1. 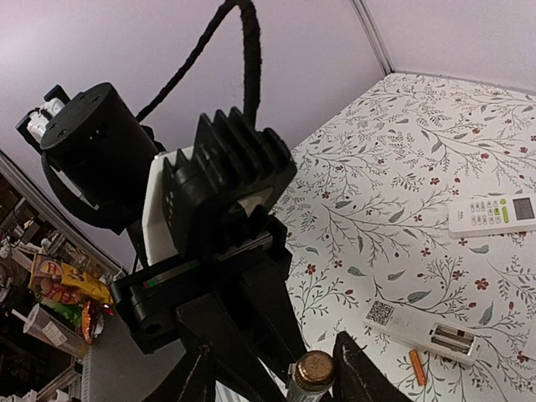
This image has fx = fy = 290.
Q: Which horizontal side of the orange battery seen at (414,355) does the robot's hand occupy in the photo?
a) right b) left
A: b
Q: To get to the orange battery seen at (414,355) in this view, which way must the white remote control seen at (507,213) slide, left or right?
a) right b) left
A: b
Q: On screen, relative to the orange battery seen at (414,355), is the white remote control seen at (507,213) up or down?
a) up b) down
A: a
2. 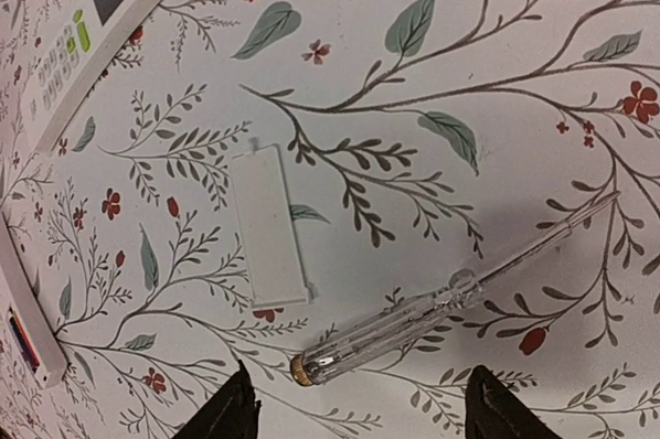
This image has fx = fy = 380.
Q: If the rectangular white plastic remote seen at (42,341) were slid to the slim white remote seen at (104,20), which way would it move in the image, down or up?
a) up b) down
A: a
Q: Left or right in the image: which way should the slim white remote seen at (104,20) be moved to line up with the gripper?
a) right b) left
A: a
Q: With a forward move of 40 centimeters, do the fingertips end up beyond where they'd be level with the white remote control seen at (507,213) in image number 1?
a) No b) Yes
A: b
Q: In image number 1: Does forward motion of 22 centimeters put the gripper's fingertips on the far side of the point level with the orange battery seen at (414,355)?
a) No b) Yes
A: b
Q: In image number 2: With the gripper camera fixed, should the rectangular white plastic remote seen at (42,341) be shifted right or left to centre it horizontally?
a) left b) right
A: b
